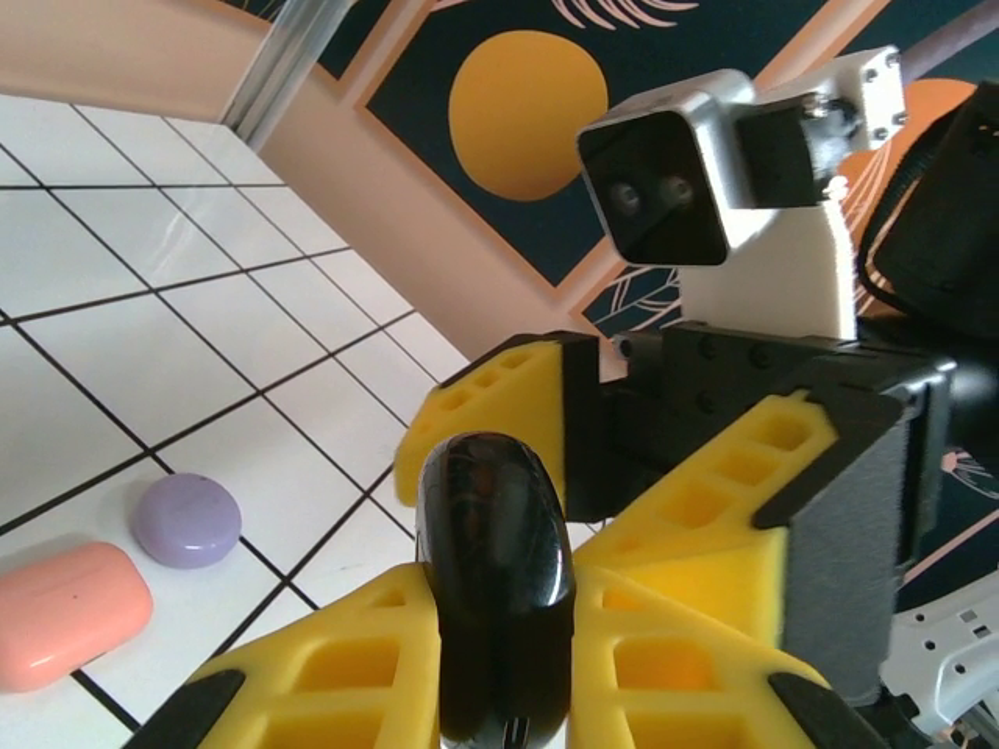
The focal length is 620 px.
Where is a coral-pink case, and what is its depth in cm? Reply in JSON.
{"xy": [63, 614], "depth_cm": 22.9}
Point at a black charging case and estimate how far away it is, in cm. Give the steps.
Pixel: (492, 562)
Edges: (436, 600), (574, 580)
Apparent size = √((574 - 436)² + (600 - 580)²) = 139 px
True size ≈ 1.8 cm
Distance = focal length × true size / apparent size = 620 × 1.8 / 139 = 8.0 cm
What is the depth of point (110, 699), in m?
0.238
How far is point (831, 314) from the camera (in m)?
0.152
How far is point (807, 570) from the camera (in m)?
0.101
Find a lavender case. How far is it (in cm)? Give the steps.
Pixel: (188, 520)
Edges: (149, 485), (222, 558)
Apparent size = √((222 - 149)² + (558 - 485)²) = 103 px
True size ≈ 4.9 cm
Distance = focal length × true size / apparent size = 620 × 4.9 / 103 = 29.5 cm
